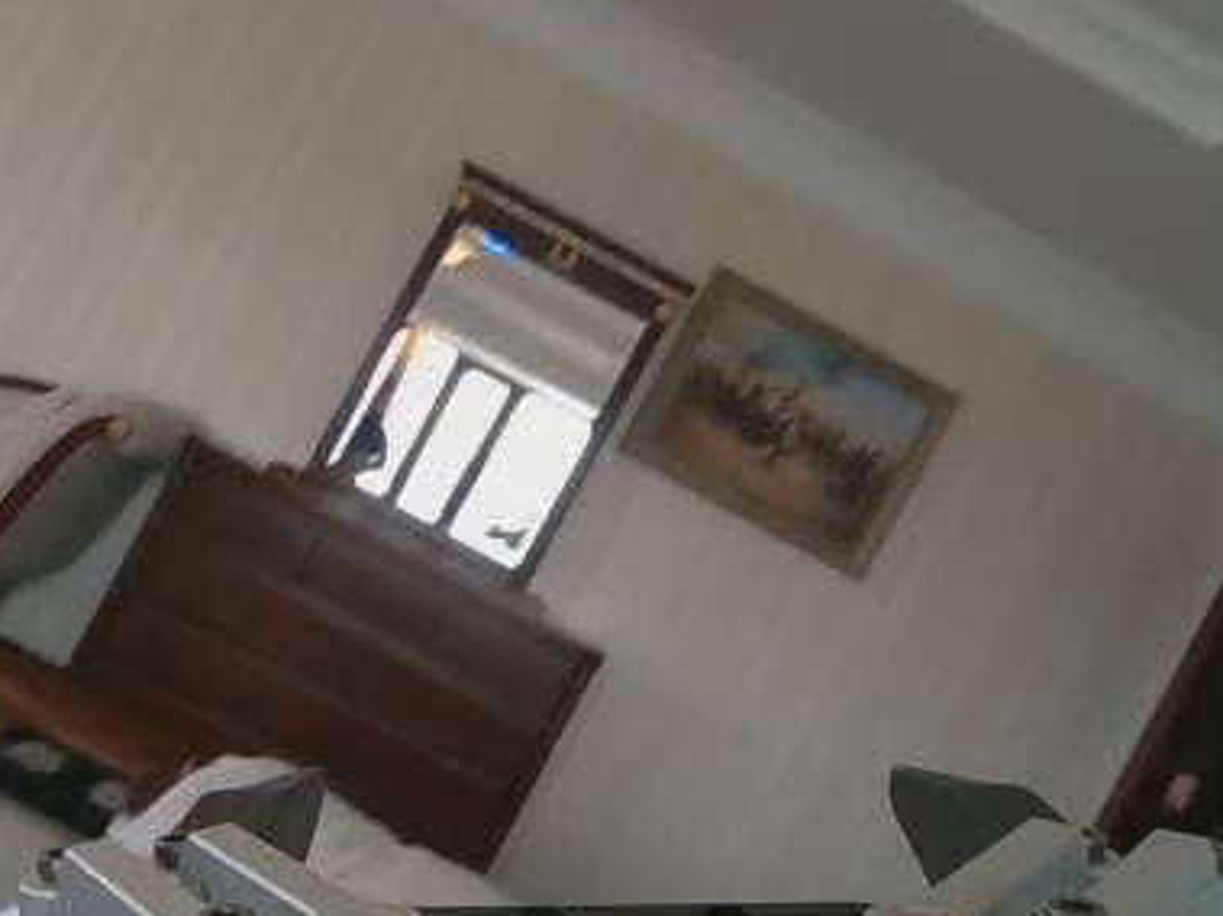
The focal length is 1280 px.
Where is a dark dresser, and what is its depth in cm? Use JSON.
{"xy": [282, 617], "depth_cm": 306.7}
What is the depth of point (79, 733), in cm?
161.4
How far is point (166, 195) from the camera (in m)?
3.49
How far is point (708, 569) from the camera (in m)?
3.58
